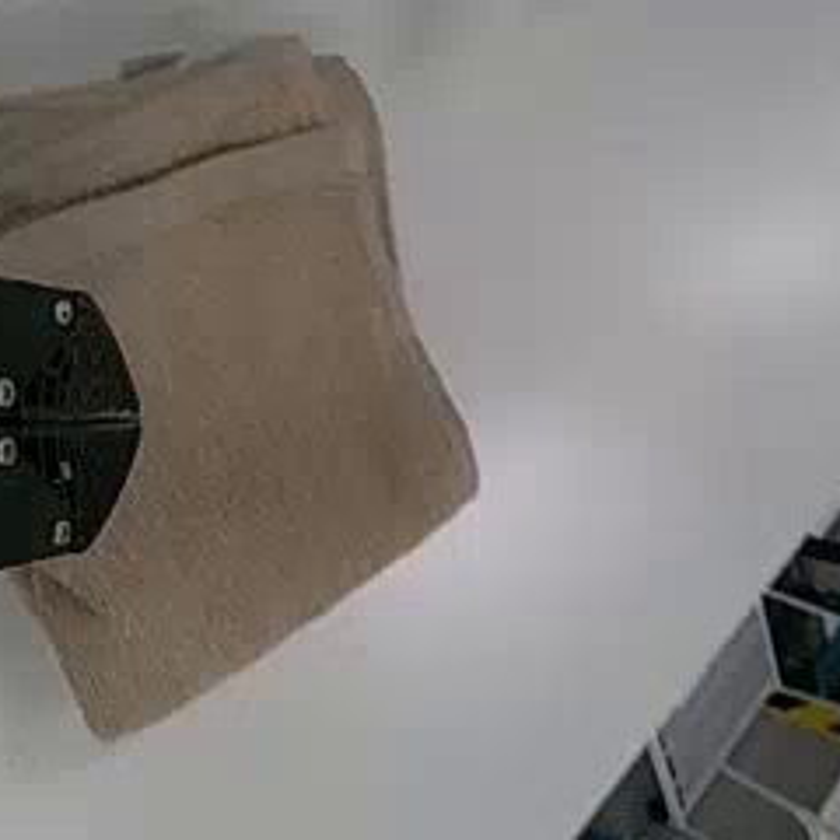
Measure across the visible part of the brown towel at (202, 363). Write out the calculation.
Actual size ≈ 19.2 cm
Endpoints: (57, 91), (331, 603)
Size in the image = √((331 - 57)² + (603 - 91)²) = 581 px
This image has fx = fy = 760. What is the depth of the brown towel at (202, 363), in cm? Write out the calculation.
Distance = focal length × actual size / size in the image = 760 × 19.2 / 581 = 25.1 cm
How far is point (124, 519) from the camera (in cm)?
24.7
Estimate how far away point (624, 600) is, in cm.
46.8
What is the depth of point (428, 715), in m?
0.378
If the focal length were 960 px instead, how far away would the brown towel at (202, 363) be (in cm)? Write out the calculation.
Distance = focal length × actual size / size in the image = 960 × 19.2 / 581 = 31.7 cm
